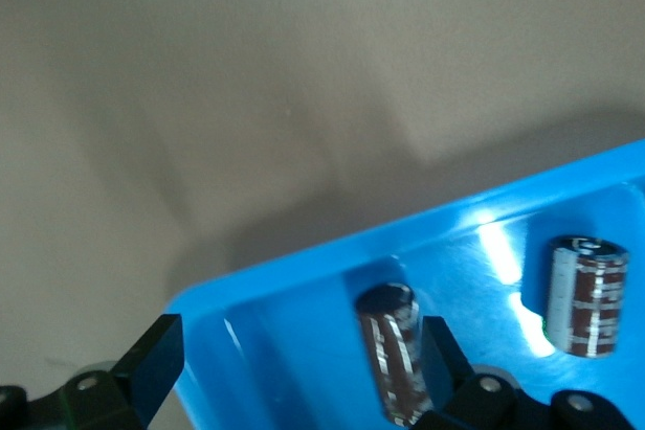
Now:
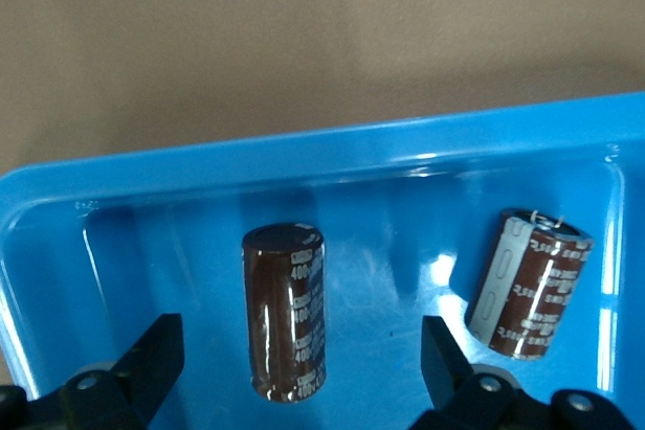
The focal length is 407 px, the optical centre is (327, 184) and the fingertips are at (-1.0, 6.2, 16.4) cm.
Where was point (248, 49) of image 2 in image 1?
[326, 164]
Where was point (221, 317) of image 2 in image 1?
[345, 366]
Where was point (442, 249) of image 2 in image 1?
[508, 279]
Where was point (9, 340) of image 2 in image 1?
[193, 410]
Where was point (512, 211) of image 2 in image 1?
[557, 241]
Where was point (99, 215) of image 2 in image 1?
[237, 308]
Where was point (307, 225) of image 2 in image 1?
[397, 283]
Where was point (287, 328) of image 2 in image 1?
[404, 368]
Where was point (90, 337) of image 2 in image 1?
[245, 398]
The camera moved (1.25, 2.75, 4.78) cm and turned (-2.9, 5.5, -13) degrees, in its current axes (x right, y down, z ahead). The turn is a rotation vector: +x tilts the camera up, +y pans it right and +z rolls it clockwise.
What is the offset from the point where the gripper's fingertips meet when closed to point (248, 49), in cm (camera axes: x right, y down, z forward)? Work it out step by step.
Same point in image 1: (326, 164)
Lens distortion: small
Without the rotation = (326, 164) rotated by (2.9, -5.5, 13) degrees = (294, 139)
Parallax in y = 139 - 49 = 90 px
Pixels from centre = 139 - 184 = -45 px
Depth = (focal length * move down - pixels from centre * move ahead) / parallax = (407 * 2.75 - (-45) * 4.78) / 90 = (1119.25 - (-215.1)) / 90 = 1334.35 / 90 = 14.8 cm
Right of the camera = (x - centre x) * depth / focal length = (248 - 327) * 14.8 / 407 = -2.9 cm
Down from the camera = (y - centre y) * depth / focal length = (49 - 184) * 14.8 / 407 = -4.9 cm
From the fingertips = (right, down, depth) - fingertips = (-2.9, -4.9, 14.8) - (-1.0, 6.2, 16.4) = (-1.9, -11.1, -1.6) cm
Between the fingers? no
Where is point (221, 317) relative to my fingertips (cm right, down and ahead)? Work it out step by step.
Same point in image 1: (345, 366)
Lens distortion: small
Without the rotation = (345, 366) rotated by (2.9, -5.5, 13) degrees = (268, 338)
Parallax in x = 268 - 221 = 47 px
Pixels from centre = 268 - 327 = -59 px
Depth = (focal length * move right - pixels from centre * move ahead) / parallax = (407 * 1.25 - (-59) * 4.78) / 47 = (508.75 - (-282.02)) / 47 = 790.77 / 47 = 16.8 cm
Right of the camera = (x - centre x) * depth / focal length = (221 - 327) * 16.8 / 407 = -4.4 cm
Down from the camera = (y - centre y) * depth / focal length = (317 - 184) * 16.8 / 407 = 5.5 cm
From the fingertips = (right, down, depth) - fingertips = (-4.4, 5.5, 16.8) - (-1.0, 6.2, 16.4) = (-3.4, -0.7, 0.4) cm
Between the fingers? maybe
